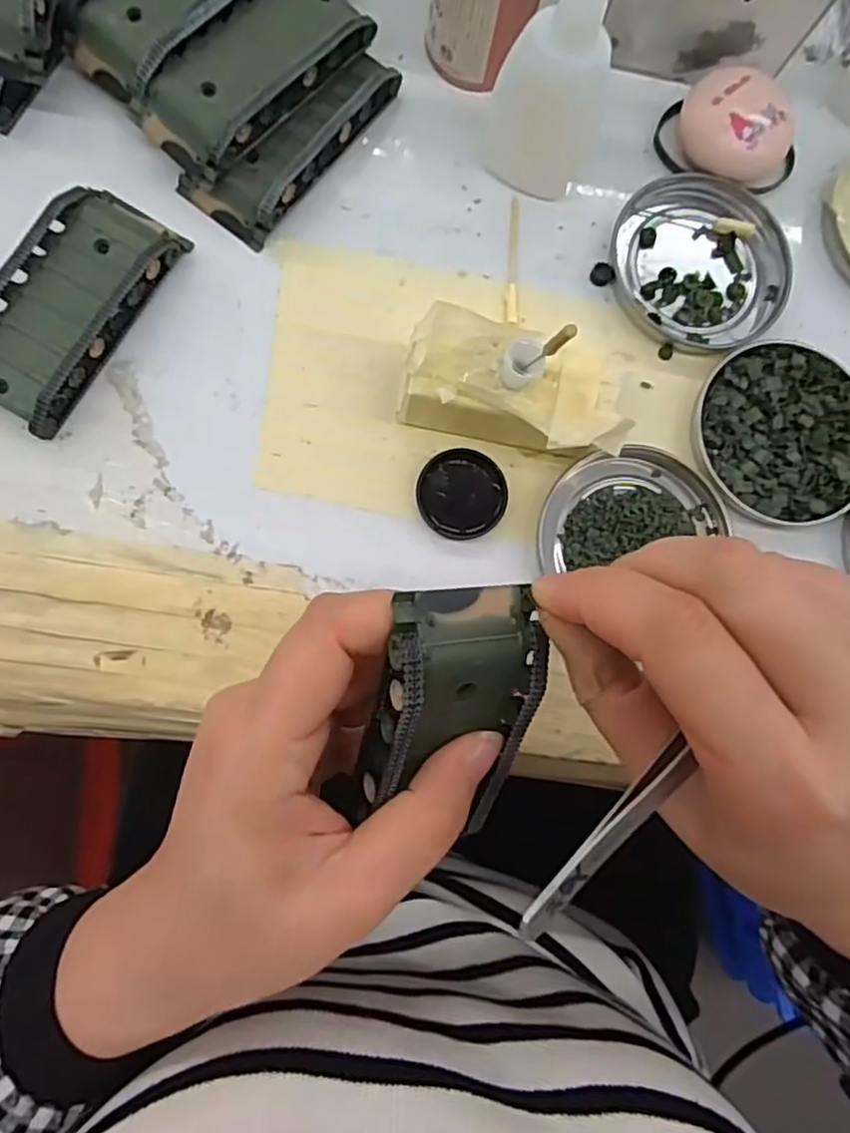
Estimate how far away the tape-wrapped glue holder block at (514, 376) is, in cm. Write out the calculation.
Endpoints: (403, 381), (634, 421)
Actual size ~ 9.1 cm
Size in pixels = sqrt((634 - 403)**2 + (421 - 381)**2) = 234 px
Focal length ~ 690 px
Distance = focal length * actual size / size in pixels = 690 * 9.1 / 234 = 26.8 cm
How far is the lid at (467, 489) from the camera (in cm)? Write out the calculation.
Endpoints: (414, 494), (508, 494)
Actual size ~ 3.7 cm
Size in pixels = 508 - 414 = 94 px
Distance = focal length * actual size / size in pixels = 690 * 3.7 / 94 = 27.2 cm
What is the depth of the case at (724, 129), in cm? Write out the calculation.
Endpoints: (655, 129), (793, 129)
Actual size ~ 6.1 cm
Size in pixels = 793 - 655 = 138 px
Distance = focal length * actual size / size in pixels = 690 * 6.1 / 138 = 30.5 cm
